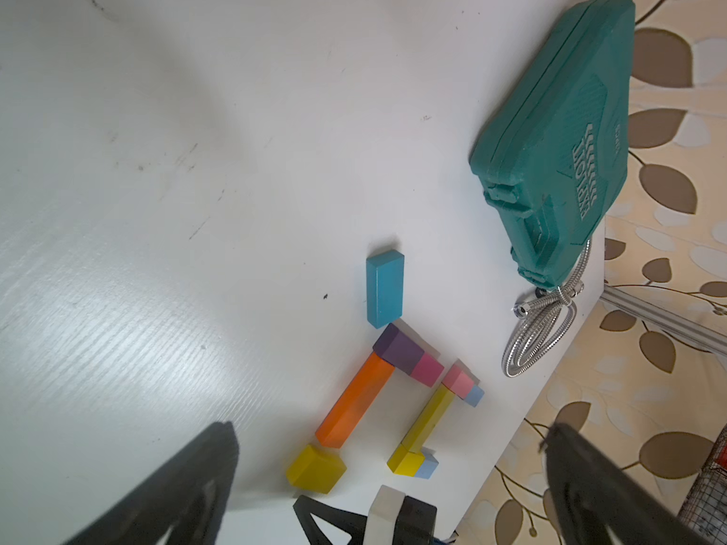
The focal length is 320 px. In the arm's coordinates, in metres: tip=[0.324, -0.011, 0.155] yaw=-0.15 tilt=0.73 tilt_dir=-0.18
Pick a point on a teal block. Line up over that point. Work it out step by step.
Teal block: pixel (383, 290)
Where the gripper would land: (232, 263)
Gap right in the picture ≈ 0.101 m
Gap up in the picture ≈ -0.053 m
Picture right, in the arm's axes = (cos(yaw), sin(yaw)) = (cos(-0.15), sin(-0.15)) = (0.989, -0.149)
Picture up, in the arm's axes = (-sin(yaw), cos(yaw)) = (0.149, 0.989)
Move = gap right * picture right + gap up * picture up = 0.101 * (0.989, -0.149) + (-0.053) * (0.149, 0.989) = (0.092, -0.067) m
Target = tip + move = (0.324, -0.011) + (0.092, -0.067) = (0.416, -0.078) m
Distance to move = sqrt(0.092^2 + (-0.067)^2) = 0.114 m
Lined up already (within 0.02 m)? 0.114 >= 0.02, so no
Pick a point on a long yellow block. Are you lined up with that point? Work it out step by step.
Long yellow block: pixel (426, 420)
Where the gripper would land: (232, 263)
Gap right in the picture ≈ 0.172 m
Gap up in the picture ≈ -0.271 m
Picture right, in the arm's axes = (cos(yaw), sin(yaw)) = (cos(-0.15), sin(-0.15)) = (0.989, -0.149)
Picture up, in the arm's axes = (-sin(yaw), cos(yaw)) = (0.149, 0.989)
Move = gap right * picture right + gap up * picture up = 0.172 * (0.989, -0.149) + (-0.271) * (0.149, 0.989) = (0.130, -0.294) m
Target = tip + move = (0.324, -0.011) + (0.130, -0.294) = (0.454, -0.305) m
Distance to move = sqrt(0.130^2 + (-0.294)^2) = 0.321 m
Lined up (within 0.02 m)? 0.321 >= 0.02, so no
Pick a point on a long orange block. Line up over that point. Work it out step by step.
Long orange block: pixel (355, 404)
Where the gripper would land: (232, 263)
Gap right in the picture ≈ 0.070 m
Gap up in the picture ≈ -0.159 m
Picture right, in the arm's axes = (cos(yaw), sin(yaw)) = (cos(-0.15), sin(-0.15)) = (0.989, -0.149)
Picture up, in the arm's axes = (-sin(yaw), cos(yaw)) = (0.149, 0.989)
Move = gap right * picture right + gap up * picture up = 0.070 * (0.989, -0.149) + (-0.159) * (0.149, 0.989) = (0.046, -0.168) m
Target = tip + move = (0.324, -0.011) + (0.046, -0.168) = (0.370, -0.179) m
Distance to move = sqrt(0.046^2 + (-0.168)^2) = 0.174 m
Lined up already (within 0.02 m)? 0.174 >= 0.02, so no
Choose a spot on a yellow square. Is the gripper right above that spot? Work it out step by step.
Yellow square: pixel (317, 467)
Where the gripper would land: (232, 263)
Gap right in the picture ≈ 0.025 m
Gap up in the picture ≈ -0.207 m
Picture right, in the arm's axes = (cos(yaw), sin(yaw)) = (cos(-0.15), sin(-0.15)) = (0.989, -0.149)
Picture up, in the arm's axes = (-sin(yaw), cos(yaw)) = (0.149, 0.989)
Move = gap right * picture right + gap up * picture up = 0.025 * (0.989, -0.149) + (-0.207) * (0.149, 0.989) = (-0.006, -0.208) m
Target = tip + move = (0.324, -0.011) + (-0.006, -0.208) = (0.318, -0.219) m
Distance to move = sqrt((-0.006)^2 + (-0.208)^2) = 0.208 m
Lined up (within 0.02 m)? 0.208 >= 0.02, so no
